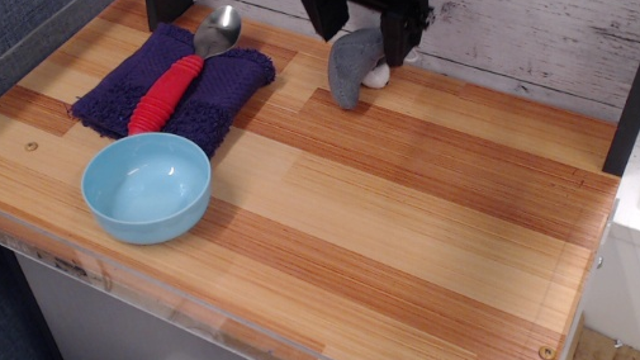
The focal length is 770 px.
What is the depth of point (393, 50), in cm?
47.2
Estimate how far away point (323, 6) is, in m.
0.495
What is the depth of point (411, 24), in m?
0.456
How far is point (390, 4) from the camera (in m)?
0.456
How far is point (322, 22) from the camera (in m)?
0.502
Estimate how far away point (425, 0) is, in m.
0.432
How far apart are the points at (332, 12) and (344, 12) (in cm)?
1.5
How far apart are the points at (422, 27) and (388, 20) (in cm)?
2.0
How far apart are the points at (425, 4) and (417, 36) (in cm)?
4.8
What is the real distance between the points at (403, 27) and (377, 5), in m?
0.025
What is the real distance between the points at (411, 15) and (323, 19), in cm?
7.3
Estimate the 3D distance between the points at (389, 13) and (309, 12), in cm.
7.0
